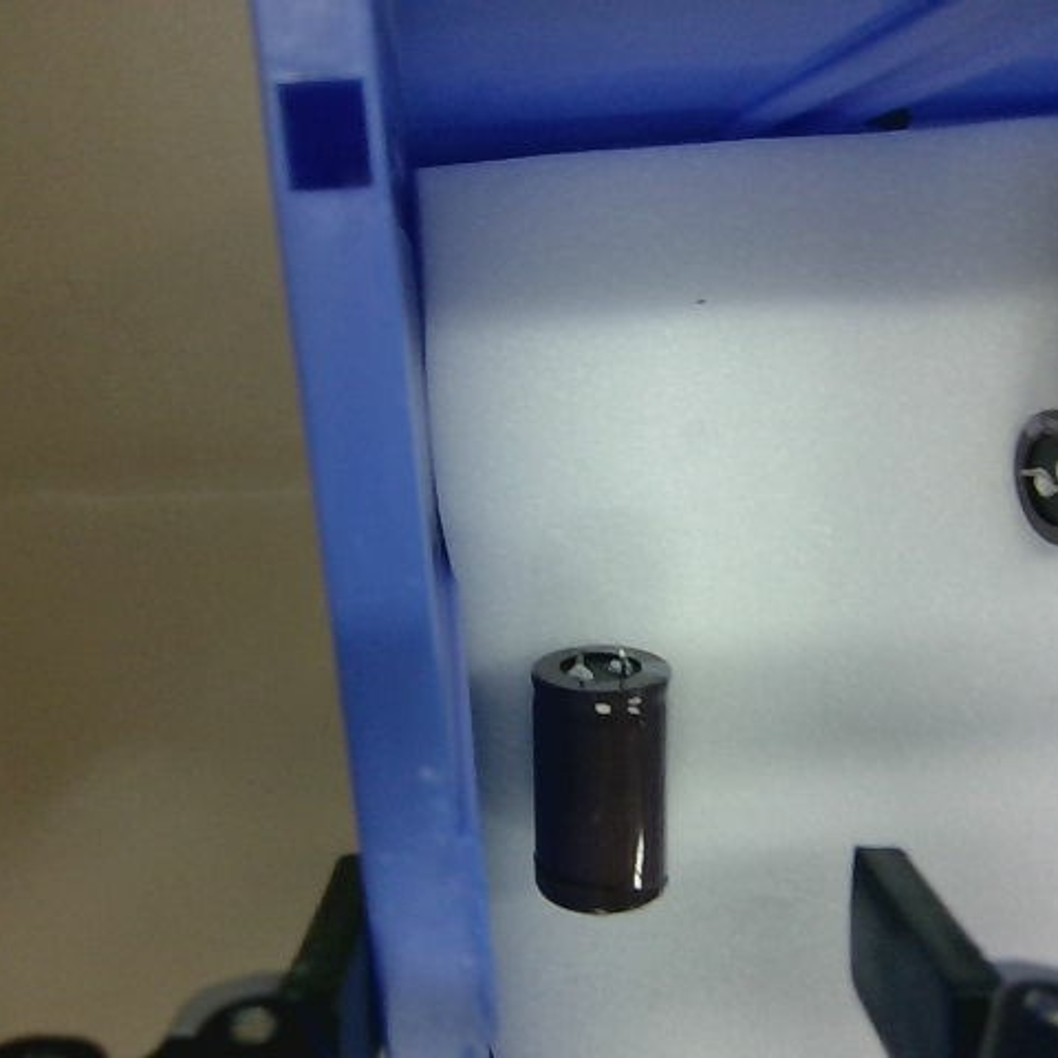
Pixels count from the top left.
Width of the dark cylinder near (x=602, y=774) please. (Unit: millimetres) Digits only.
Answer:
29
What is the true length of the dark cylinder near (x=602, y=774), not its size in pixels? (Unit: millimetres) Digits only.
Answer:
59
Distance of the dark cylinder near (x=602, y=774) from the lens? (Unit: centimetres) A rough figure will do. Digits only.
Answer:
22
